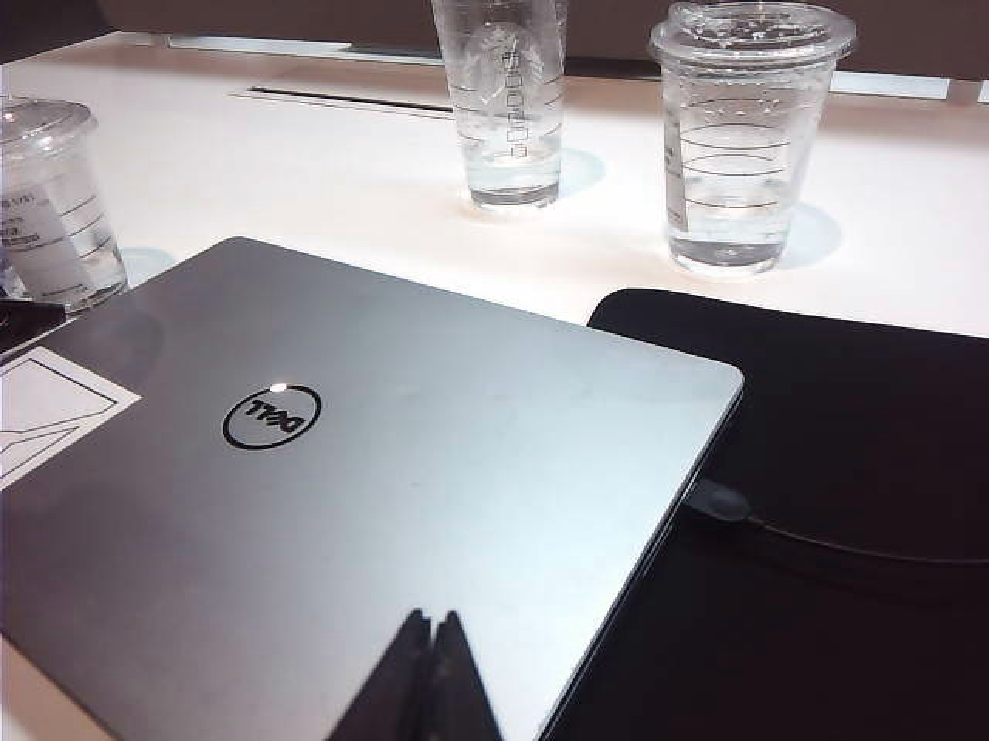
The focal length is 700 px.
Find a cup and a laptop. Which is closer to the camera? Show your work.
Cup: pixel (502, 45), depth ≈ 41.1 cm
Laptop: pixel (342, 448), depth ≈ 27.5 cm
Comparison: 27.5 < 41.1
Closer to the camera: laptop
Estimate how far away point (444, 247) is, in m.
0.45
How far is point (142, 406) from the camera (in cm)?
30.7
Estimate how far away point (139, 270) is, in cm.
45.8
